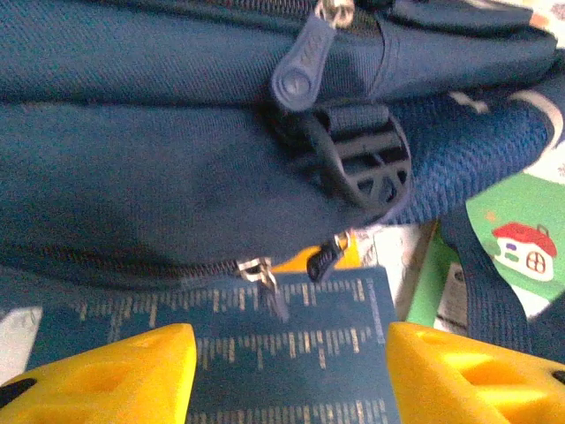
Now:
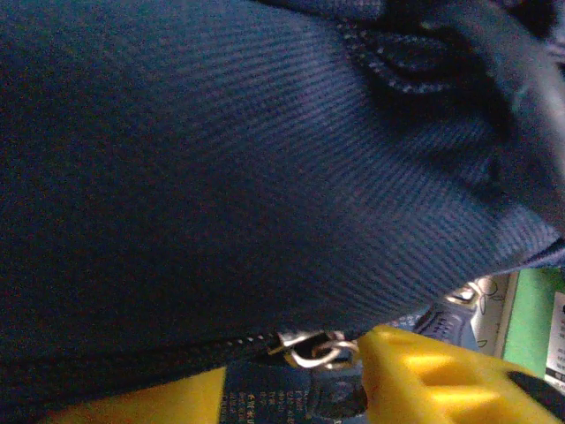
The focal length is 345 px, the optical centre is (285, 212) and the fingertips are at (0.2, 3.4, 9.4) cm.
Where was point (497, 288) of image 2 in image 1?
[416, 262]
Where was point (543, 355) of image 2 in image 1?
[436, 306]
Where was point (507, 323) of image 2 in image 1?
[417, 286]
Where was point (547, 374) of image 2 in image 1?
[438, 318]
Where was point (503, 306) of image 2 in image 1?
[418, 274]
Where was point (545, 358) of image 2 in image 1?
[437, 307]
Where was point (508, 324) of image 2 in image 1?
[417, 287]
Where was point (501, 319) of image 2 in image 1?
[416, 284]
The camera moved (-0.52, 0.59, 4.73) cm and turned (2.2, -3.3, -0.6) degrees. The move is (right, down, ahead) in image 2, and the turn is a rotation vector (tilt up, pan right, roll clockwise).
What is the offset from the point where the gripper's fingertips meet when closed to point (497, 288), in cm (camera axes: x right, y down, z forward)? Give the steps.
In image 1: (416, 262)
Lens distortion: small
With the camera's turn undone = (416, 262) rotated by (-2.2, 3.3, 0.6) degrees = (440, 279)
Shift in x = 440 - 497 = -57 px
Pixels from centre = 440 - 285 = 155 px
Depth = (focal length · move right - pixels from centre · move ahead) / shift = (345 · (-0.52) - 155 · 4.73) / (-57) = (-179.4 - 733.15) / (-57) = -912.55 / (-57) = 16.0 cm
Right of the camera ≈ 10.0 cm
Down from the camera ≈ 3.6 cm
From the fingertips = (right, down, depth) - fingertips = (10.0, 3.6, 16.0) - (0.2, 3.4, 9.4) = (9.8, 0.2, 6.6) cm
Is that point where the fingertips would close? no
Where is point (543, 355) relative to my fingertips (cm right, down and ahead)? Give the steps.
In image 1: (436, 306)
Lens distortion: small
With the camera's turn undone = (436, 306) rotated by (-2.2, 3.3, 0.6) degrees = (461, 325)
Shift in x = 461 - 543 = -82 px
Pixels from centre = 461 - 285 = 176 px
Depth = (focal length · move right - pixels from centre · move ahead) / shift = (345 · (-0.52) - 176 · 4.73) / (-82) = (-179.4 - 832.48) / (-82) = -1011.88 / (-82) = 12.3 cm
Right of the camera = (x - centre x) · depth / focal length = (543 - 285) · 12.3 / 345 = 9.2 cm
Down from the camera = (y - centre y) · depth / focal length = (355 - 212) · 12.3 / 345 = 5.1 cm
From the fingertips = (right, down, depth) - fingertips = (9.2, 5.1, 12.3) - (0.2, 3.4, 9.4) = (9.0, 1.7, 2.9) cm
Is that point where the fingertips would close? no
